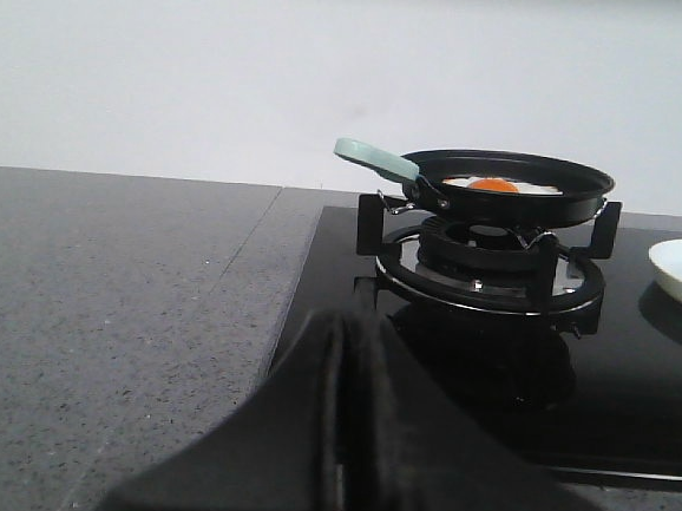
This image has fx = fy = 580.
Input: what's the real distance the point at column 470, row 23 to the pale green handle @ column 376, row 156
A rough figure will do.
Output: It comes to 39 centimeters.
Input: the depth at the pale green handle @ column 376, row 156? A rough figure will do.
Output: Approximately 35 centimeters.
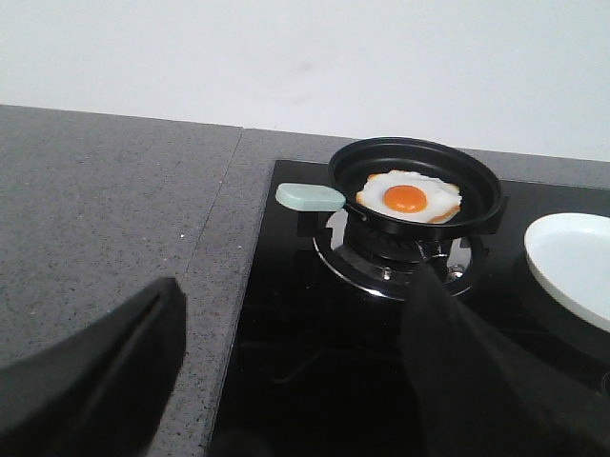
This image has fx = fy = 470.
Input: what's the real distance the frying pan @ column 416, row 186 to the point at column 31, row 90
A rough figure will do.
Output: It comes to 59 centimeters.
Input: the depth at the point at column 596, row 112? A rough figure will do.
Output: Approximately 67 centimeters.
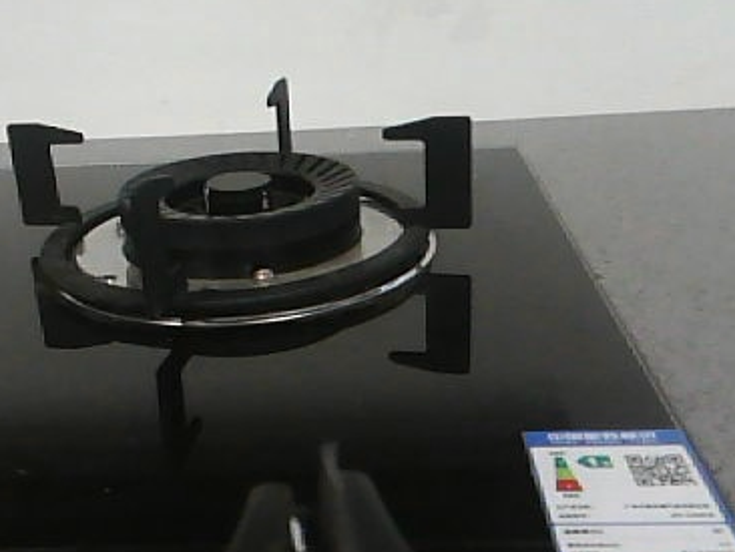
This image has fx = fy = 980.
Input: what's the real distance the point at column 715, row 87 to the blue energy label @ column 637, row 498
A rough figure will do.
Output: It comes to 51 centimeters.
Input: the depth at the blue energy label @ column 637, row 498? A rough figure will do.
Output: Approximately 26 centimeters.
